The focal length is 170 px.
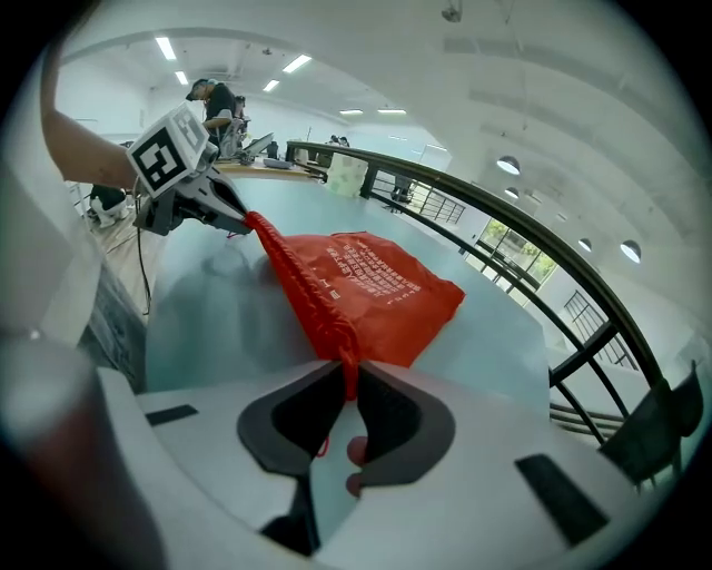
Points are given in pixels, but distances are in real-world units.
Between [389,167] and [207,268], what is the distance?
935 mm

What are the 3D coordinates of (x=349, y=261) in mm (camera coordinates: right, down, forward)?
(-5, -30, 275)

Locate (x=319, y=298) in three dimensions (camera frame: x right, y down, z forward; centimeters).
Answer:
(-2.8, 1.7, 14.0)

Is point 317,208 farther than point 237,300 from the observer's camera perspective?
Yes

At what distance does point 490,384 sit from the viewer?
0.568 ft

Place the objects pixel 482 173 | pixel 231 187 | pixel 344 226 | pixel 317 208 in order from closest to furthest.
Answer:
pixel 231 187
pixel 344 226
pixel 317 208
pixel 482 173

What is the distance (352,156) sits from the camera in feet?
3.204

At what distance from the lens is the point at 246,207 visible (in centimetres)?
22.4

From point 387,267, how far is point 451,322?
14.4 centimetres

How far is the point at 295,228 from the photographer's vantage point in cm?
35.2

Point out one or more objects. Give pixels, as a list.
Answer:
- thin red drawstring [326, 444]

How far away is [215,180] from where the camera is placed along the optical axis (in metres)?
0.181

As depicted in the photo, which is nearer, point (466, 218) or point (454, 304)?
point (454, 304)

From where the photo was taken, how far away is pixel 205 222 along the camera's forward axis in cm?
17.6

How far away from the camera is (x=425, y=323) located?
207 millimetres

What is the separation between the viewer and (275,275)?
22.3 centimetres

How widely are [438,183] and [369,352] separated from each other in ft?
2.569

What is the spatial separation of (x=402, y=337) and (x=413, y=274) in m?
0.143
